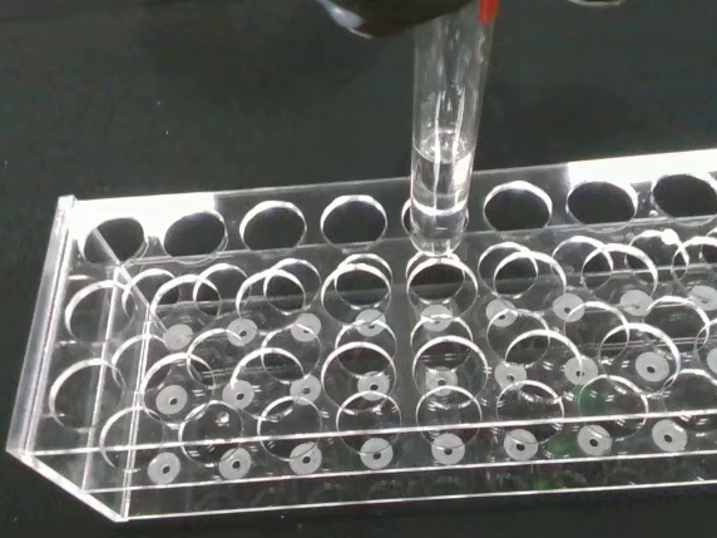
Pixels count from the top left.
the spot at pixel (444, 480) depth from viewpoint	25 cm
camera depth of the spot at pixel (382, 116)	34 cm
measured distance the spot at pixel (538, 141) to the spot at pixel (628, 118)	4 cm
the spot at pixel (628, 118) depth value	33 cm
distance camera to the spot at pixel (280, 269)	22 cm
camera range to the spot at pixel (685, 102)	33 cm
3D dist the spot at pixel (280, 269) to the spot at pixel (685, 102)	21 cm
